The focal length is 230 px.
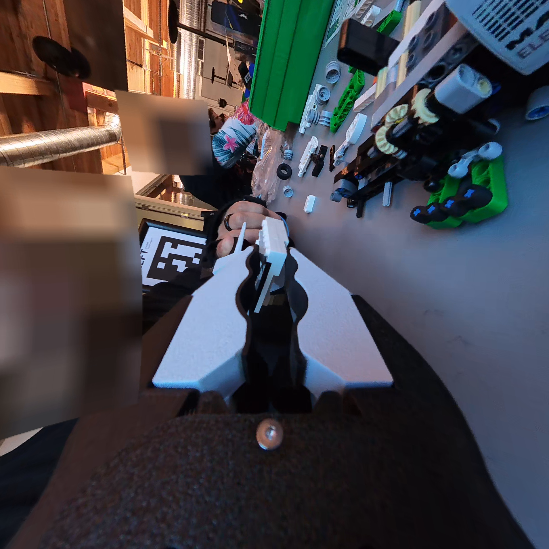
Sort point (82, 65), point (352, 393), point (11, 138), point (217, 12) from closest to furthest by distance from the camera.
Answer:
point (352, 393)
point (217, 12)
point (11, 138)
point (82, 65)

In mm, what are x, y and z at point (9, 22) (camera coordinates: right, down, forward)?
(-2931, -2787, 2560)

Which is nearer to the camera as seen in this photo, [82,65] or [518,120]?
[518,120]

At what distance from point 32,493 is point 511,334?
404 millimetres

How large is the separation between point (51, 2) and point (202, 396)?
468.7 centimetres

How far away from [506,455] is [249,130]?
49.41 inches

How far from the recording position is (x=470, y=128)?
8.9 centimetres

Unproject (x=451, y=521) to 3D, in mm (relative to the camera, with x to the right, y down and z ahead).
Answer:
(29, 41, 39)

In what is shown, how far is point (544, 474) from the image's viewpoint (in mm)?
76

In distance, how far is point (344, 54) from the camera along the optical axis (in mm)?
115

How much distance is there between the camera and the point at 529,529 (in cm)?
7.8

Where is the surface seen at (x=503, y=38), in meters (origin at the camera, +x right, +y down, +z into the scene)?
(0.062, -0.064, 0.063)

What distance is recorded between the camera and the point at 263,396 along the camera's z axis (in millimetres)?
290

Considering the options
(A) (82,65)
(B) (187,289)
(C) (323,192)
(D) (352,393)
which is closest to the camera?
(D) (352,393)

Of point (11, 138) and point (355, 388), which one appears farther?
point (11, 138)

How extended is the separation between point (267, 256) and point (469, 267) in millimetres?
98

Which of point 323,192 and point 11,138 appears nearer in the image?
point 323,192

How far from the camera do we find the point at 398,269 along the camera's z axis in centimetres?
15.2

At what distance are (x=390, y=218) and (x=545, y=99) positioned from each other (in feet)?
0.284

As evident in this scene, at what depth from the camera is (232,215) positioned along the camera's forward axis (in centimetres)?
26.7

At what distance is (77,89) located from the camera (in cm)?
302.8

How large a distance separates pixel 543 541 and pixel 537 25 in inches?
5.92

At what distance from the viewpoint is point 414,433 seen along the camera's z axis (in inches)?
2.08
